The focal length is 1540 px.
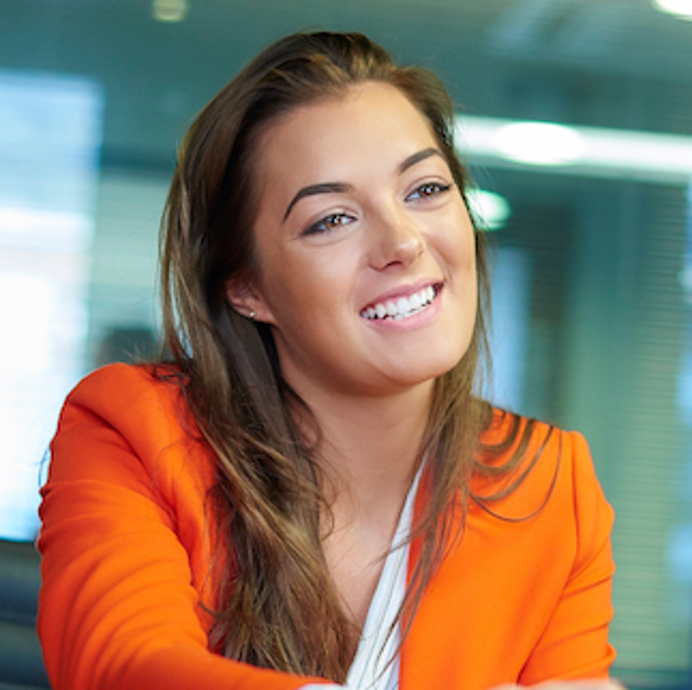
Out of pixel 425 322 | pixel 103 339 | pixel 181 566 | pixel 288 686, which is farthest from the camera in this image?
pixel 103 339

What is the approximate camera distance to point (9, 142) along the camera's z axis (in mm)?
2902

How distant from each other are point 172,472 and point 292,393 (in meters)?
0.34

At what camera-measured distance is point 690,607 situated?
9.63 ft

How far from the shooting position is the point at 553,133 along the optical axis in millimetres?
3055

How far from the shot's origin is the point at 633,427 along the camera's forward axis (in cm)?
298

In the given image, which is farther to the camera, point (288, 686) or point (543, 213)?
point (543, 213)

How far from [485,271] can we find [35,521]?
1227 mm

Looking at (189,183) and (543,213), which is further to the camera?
(543,213)

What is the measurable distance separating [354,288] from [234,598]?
38 cm

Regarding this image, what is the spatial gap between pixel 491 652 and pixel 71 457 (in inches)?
17.8

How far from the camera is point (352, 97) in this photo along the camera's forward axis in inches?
68.6

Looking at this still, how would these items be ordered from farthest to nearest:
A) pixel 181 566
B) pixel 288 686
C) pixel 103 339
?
pixel 103 339, pixel 181 566, pixel 288 686

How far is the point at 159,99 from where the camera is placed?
2944 millimetres

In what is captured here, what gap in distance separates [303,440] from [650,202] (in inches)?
60.9

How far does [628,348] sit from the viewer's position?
3.00m

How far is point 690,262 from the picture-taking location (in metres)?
3.04

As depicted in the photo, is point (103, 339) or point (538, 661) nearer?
point (538, 661)

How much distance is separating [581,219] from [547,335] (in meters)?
0.24

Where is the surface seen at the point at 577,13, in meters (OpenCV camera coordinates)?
(0.46, -0.66, 3.12)

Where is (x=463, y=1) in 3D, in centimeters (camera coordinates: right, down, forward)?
(23, -67, 309)

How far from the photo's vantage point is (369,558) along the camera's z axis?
1.61 m

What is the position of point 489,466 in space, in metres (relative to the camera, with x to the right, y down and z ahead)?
(0.16, 0.13, 1.67)
